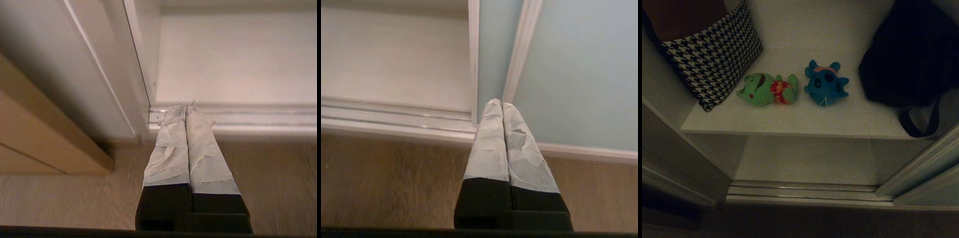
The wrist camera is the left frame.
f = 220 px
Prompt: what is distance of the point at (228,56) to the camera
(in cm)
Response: roughly 77 cm

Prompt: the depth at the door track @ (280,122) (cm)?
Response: roughly 66 cm

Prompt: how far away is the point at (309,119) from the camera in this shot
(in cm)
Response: roughly 65 cm

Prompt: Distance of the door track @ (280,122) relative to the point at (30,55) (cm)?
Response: roughly 67 cm

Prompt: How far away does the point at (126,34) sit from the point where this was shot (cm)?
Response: roughly 42 cm

